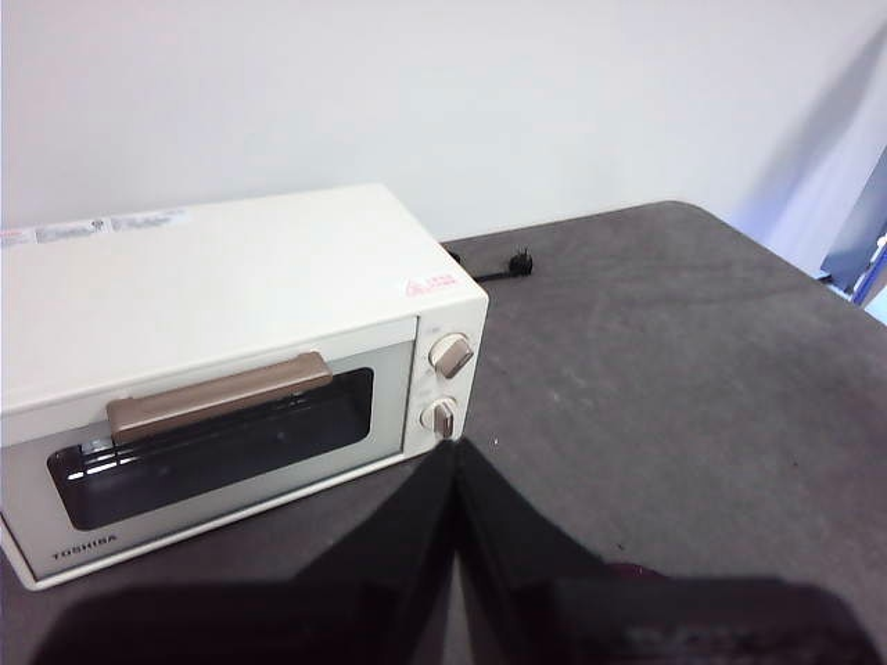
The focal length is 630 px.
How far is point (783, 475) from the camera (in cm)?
66.7
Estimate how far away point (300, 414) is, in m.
0.483
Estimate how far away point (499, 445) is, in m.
0.653
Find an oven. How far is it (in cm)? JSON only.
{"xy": [234, 360], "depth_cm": 41.1}
